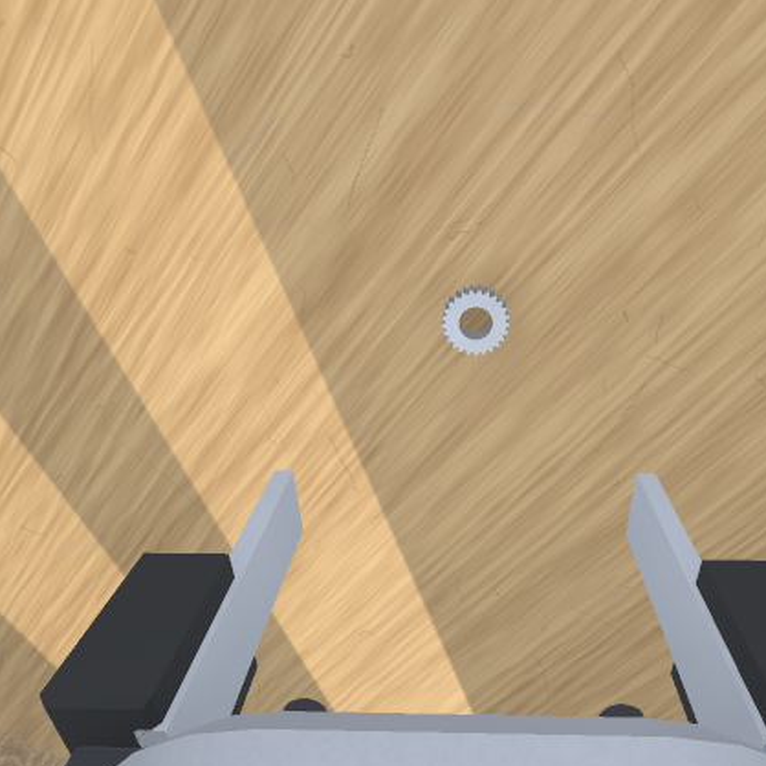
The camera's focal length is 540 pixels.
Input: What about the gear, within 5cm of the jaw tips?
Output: No
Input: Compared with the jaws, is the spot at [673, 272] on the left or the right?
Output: Right
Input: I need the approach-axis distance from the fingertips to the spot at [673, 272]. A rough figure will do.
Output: 11cm
